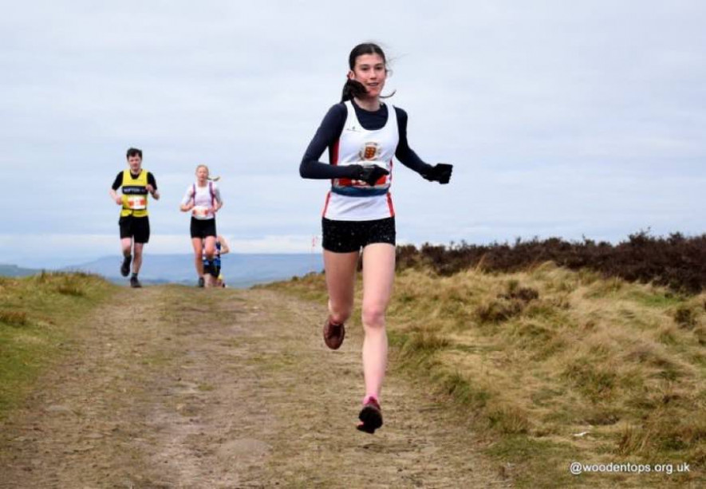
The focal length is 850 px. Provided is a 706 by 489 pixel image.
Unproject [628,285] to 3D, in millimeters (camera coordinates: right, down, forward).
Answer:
(4834, 729, 14969)

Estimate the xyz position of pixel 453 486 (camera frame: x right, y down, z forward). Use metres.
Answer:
(0.73, 1.76, 6.21)

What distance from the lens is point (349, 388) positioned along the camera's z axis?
9.26m

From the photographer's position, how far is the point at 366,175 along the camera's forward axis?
5.49m

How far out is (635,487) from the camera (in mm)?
6184

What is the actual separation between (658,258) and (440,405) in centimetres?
931

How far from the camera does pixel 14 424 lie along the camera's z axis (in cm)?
738

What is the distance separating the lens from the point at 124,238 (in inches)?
719

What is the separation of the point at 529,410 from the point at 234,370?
12.0 feet

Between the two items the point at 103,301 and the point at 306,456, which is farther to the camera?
the point at 103,301

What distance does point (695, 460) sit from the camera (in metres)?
6.58

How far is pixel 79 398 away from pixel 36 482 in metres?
2.46

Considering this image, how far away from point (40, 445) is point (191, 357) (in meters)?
3.90

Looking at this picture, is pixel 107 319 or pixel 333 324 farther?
pixel 107 319

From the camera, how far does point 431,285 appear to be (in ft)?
53.3

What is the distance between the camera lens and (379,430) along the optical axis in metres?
7.71

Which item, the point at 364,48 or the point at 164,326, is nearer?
the point at 364,48

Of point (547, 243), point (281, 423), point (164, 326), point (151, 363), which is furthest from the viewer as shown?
point (547, 243)

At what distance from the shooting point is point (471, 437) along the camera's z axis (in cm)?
754

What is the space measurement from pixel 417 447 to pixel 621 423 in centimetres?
192

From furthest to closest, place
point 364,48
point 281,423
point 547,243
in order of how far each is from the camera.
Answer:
point 547,243 → point 281,423 → point 364,48

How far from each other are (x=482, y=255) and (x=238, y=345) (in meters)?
9.71

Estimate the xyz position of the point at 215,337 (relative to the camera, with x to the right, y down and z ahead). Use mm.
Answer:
(-1974, 1342, 12258)
